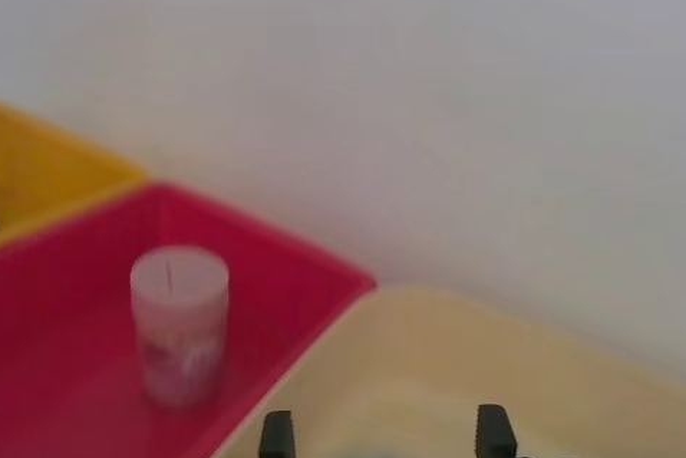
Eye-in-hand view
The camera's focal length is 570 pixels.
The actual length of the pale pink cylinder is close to 0.092 meters.
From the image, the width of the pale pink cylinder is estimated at 0.044 meters.
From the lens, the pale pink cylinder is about 0.292 meters away.
